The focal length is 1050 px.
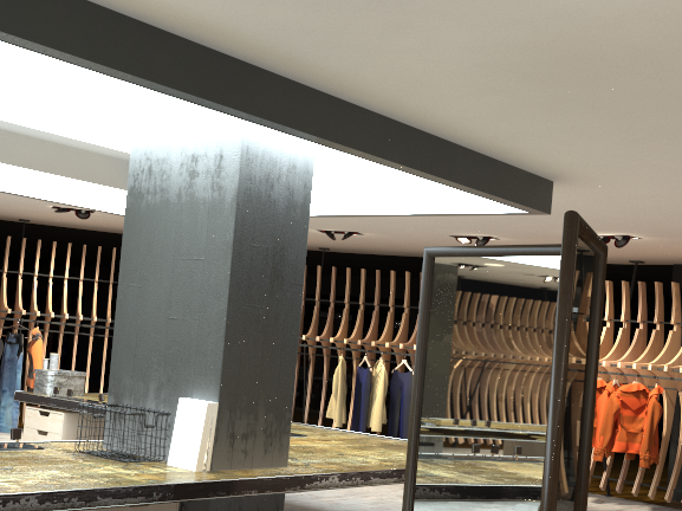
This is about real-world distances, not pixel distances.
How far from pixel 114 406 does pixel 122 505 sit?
1.28 m

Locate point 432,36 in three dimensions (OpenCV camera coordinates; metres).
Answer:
(0.37, -0.91, 4.45)

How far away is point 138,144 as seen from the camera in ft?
20.0

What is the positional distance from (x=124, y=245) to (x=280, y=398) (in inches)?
50.4

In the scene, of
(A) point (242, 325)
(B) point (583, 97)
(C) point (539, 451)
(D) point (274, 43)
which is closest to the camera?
(C) point (539, 451)

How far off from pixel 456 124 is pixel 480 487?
106 inches

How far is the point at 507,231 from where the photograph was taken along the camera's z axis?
428 inches

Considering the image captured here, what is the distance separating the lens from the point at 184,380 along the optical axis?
5662 millimetres

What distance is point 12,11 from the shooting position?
13.1 feet

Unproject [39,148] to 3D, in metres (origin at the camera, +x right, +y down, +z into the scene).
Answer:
(-2.20, -0.78, 7.54)

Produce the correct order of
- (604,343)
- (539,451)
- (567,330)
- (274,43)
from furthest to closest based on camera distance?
(604,343) > (274,43) > (539,451) > (567,330)

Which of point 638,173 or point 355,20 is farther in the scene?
point 638,173

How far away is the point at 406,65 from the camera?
4931mm

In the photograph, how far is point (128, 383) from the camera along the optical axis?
233 inches

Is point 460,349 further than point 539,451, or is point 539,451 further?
point 460,349

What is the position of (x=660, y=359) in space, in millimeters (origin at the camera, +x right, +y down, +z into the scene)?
(3530, 1157, 11903)

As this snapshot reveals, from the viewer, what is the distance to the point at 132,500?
182 inches

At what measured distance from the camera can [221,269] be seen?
559 cm

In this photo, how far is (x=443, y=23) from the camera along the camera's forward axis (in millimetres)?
4270

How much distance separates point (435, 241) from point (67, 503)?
8.53 metres

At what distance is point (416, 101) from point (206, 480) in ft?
7.37

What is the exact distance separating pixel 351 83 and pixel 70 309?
23.4 m

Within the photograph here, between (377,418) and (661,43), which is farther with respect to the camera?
(377,418)
